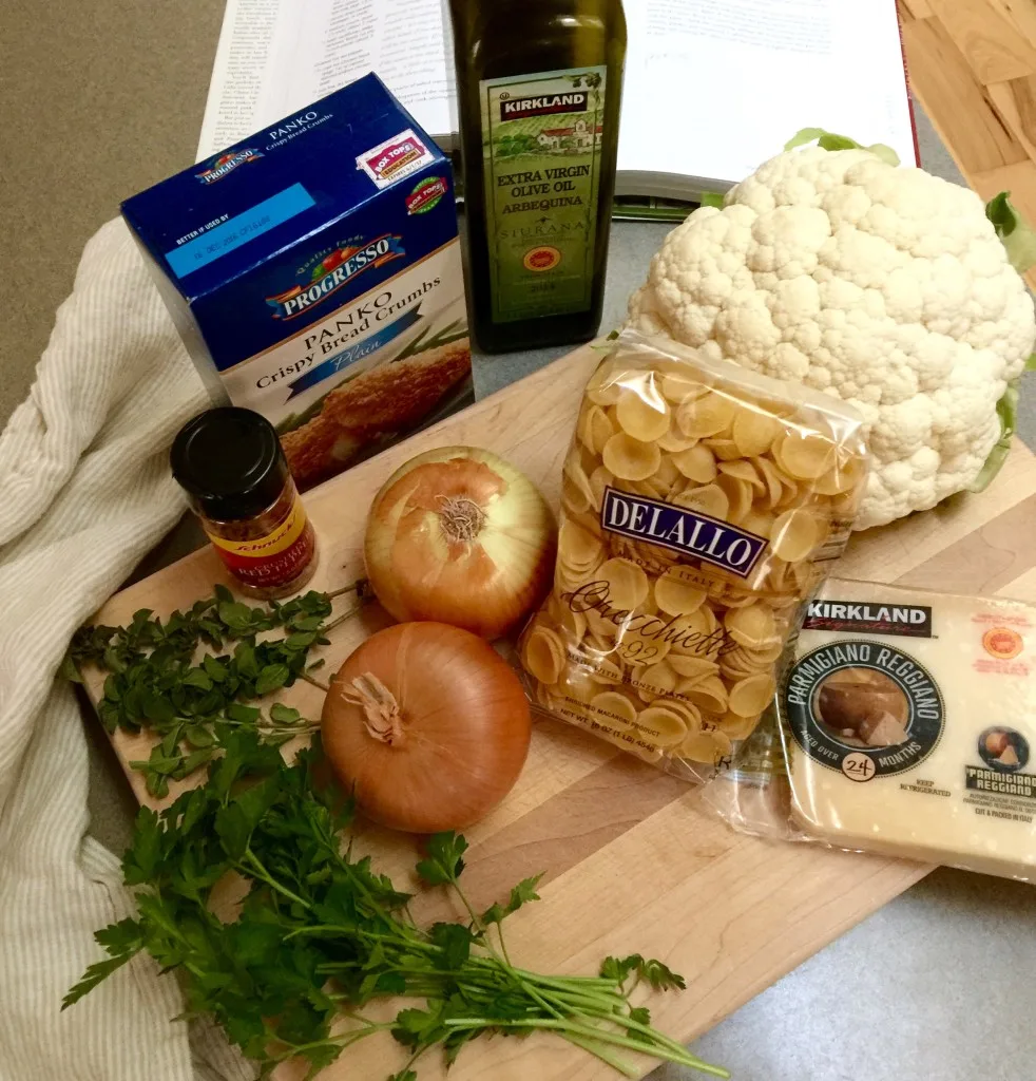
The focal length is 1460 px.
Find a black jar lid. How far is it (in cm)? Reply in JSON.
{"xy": [229, 462], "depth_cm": 65.9}
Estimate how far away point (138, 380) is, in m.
0.799
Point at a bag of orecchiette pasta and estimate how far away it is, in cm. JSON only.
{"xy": [688, 549], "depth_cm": 65.5}
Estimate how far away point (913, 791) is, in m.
0.698
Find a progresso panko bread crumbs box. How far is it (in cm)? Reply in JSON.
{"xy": [320, 276], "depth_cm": 66.9}
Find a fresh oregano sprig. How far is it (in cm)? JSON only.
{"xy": [206, 678], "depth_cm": 71.5}
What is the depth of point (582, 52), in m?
0.667
